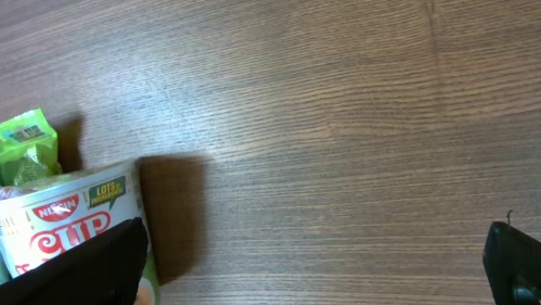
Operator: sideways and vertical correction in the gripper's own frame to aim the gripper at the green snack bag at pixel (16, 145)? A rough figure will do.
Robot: 24 cm left / 7 cm down
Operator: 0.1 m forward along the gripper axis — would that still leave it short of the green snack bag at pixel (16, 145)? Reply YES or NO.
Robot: YES
